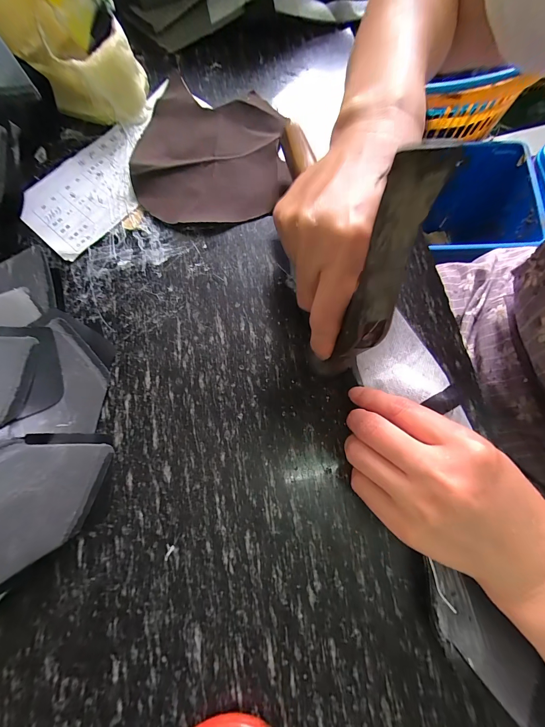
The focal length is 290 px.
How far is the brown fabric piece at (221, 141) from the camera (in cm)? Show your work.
Edge pixels: (130, 173), (289, 173)
Real size ≈ 15.4 cm
Size in the image = 289 - 130 = 159 px
Distance from the camera = focal length * real size / size in the image = 290 * 15.4 / 159 = 28.1 cm
